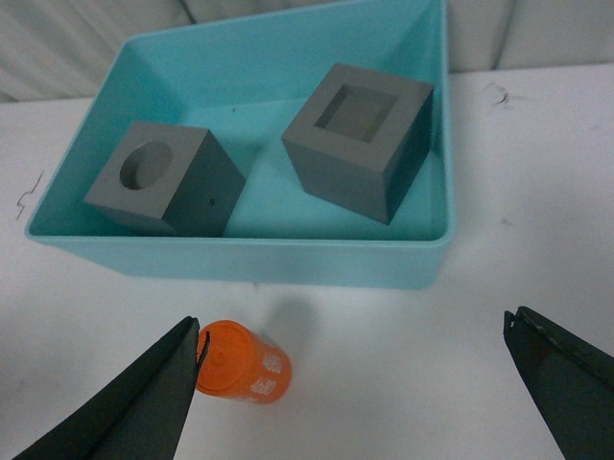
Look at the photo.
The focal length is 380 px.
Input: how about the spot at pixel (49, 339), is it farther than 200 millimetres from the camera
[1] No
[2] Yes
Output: [2]
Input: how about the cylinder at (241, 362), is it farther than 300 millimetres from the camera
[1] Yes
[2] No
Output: [2]
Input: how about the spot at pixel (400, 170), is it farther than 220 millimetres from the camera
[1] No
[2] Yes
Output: [2]
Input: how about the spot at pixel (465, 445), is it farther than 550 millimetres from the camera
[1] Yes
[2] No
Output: [2]
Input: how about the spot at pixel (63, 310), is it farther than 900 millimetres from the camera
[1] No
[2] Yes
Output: [1]
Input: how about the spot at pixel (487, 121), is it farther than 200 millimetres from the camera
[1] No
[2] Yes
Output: [2]
